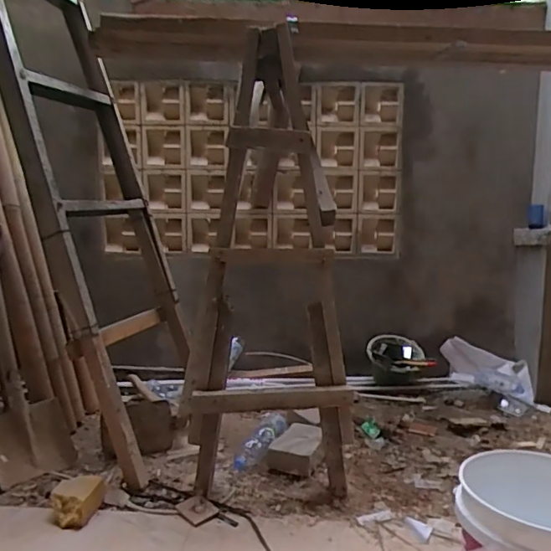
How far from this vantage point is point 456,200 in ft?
7.983

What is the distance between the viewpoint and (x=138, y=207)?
1983 mm

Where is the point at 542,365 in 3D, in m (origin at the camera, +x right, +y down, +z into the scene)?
(1.116, 0.377, 2.146)

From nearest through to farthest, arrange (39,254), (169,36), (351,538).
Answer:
(351,538) → (169,36) → (39,254)

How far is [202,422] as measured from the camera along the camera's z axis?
1449mm

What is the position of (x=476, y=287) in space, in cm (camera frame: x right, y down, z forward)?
(96.6, 5.8, 246.0)

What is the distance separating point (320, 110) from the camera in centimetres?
247.6

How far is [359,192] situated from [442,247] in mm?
475

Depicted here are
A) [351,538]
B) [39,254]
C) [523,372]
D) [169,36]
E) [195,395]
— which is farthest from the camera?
[523,372]

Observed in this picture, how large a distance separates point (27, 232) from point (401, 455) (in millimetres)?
1609

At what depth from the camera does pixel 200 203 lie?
2.523m

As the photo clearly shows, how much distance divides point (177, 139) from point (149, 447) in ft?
4.964

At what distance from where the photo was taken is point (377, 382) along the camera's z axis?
2.287 metres

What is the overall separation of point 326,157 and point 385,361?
98.6 cm

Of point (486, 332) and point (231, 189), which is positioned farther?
point (486, 332)

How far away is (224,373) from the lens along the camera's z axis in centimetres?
149.5

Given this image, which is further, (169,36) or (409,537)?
(169,36)

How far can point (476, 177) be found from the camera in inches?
95.74

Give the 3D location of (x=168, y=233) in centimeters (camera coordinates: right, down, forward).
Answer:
(-53.0, -21.0, 254.7)

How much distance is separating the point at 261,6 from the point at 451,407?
198.4 cm

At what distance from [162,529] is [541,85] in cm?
235.8

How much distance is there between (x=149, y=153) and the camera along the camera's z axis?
2.552m
